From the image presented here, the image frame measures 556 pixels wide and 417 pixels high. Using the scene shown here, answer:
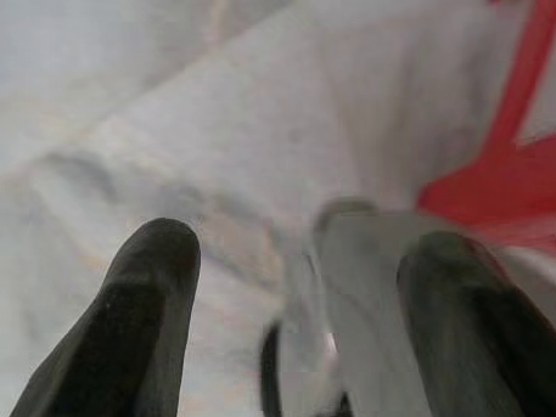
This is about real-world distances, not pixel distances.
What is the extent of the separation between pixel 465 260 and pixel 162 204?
0.482 m

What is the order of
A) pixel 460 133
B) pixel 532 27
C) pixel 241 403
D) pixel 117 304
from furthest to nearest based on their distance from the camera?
pixel 460 133
pixel 241 403
pixel 532 27
pixel 117 304

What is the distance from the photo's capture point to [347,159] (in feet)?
1.845

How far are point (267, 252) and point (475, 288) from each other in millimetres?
472

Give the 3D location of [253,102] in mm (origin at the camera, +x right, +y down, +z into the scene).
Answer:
(-28, -117, 559)

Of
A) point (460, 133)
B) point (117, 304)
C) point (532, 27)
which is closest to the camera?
point (117, 304)

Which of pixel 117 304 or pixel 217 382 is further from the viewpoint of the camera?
pixel 217 382

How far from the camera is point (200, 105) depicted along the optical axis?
1.816 feet

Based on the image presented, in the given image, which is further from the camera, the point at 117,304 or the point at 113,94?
the point at 113,94

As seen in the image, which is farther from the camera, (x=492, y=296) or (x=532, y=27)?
(x=532, y=27)

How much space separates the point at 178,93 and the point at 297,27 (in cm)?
15.3

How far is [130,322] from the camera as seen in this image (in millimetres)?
63

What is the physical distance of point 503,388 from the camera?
0.064m

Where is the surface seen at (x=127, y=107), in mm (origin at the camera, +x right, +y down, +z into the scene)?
(-166, -110, 546)

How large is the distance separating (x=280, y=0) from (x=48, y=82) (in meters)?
0.272

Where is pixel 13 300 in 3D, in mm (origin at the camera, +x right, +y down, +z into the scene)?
(-282, 99, 515)

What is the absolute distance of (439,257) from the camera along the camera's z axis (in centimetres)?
9.1

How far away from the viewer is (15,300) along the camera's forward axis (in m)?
0.515

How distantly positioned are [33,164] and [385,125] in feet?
1.276

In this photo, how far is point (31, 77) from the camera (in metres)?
0.538

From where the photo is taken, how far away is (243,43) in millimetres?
563

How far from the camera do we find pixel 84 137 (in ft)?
1.768

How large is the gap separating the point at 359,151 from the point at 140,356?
52.3 centimetres
